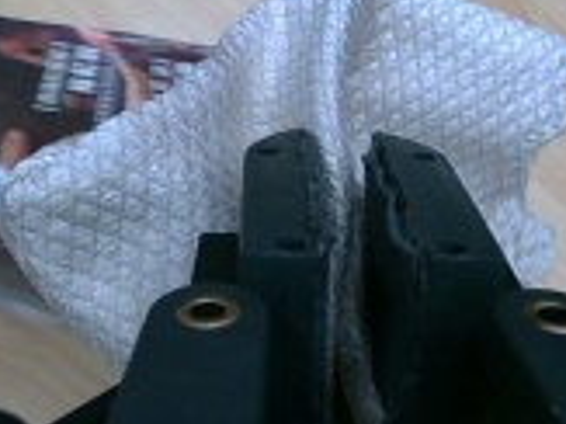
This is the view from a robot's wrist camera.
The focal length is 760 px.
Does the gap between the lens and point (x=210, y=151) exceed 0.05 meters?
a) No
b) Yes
b)
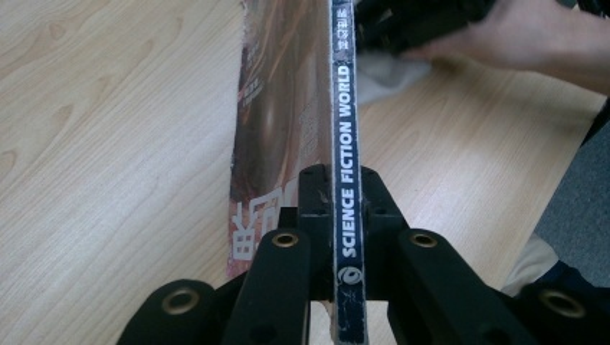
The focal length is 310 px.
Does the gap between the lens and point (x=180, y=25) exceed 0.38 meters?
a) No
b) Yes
a)
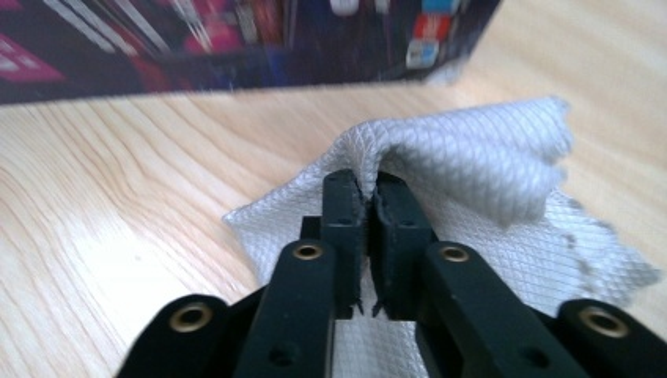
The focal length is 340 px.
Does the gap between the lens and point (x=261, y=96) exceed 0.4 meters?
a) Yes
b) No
b)
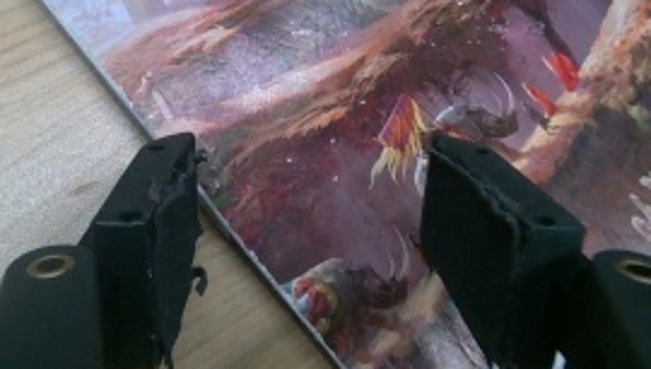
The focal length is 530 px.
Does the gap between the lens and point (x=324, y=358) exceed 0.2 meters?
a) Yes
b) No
b)
